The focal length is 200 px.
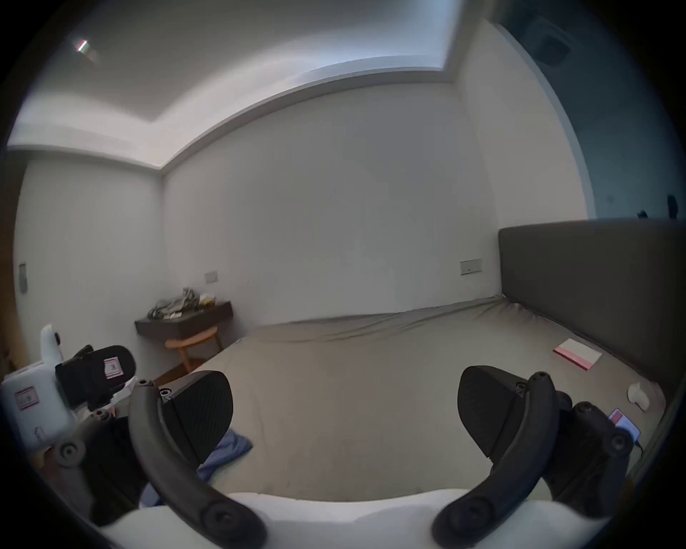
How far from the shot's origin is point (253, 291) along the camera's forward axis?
166.0 centimetres

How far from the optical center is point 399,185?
4.208 ft

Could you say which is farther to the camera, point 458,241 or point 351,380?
point 458,241

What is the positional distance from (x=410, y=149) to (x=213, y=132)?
1.706 metres

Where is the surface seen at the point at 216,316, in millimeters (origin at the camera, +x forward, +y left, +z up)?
(1536, 1102, -362)

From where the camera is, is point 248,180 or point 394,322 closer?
point 394,322

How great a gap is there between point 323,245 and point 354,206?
0.361 m

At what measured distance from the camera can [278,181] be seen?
1.439 meters

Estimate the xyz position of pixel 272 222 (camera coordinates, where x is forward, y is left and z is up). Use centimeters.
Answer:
(150.9, 55.5, 41.4)

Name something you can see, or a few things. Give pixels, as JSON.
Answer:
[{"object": "phone", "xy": [625, 426]}, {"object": "grey headboard", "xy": [593, 296]}]

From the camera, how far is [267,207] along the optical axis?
4.908ft

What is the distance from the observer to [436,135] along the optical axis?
3.774 feet

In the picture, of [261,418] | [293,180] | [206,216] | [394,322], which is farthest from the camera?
[206,216]

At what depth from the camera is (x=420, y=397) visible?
0.533 meters

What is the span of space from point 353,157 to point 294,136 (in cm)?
52.1

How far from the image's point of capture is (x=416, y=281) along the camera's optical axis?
137.8cm

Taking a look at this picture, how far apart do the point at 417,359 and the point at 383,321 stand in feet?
1.604

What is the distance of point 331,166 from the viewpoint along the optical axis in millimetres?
1346
